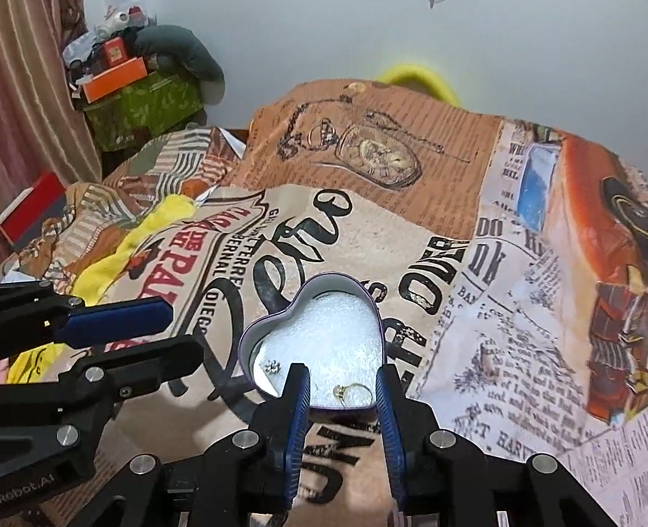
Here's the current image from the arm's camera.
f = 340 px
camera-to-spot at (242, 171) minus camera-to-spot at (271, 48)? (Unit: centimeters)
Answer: roughly -75.3 cm
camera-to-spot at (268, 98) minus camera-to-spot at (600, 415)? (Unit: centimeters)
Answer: roughly 123.3 cm
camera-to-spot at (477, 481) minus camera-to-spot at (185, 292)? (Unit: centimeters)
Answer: roughly -22.6 cm
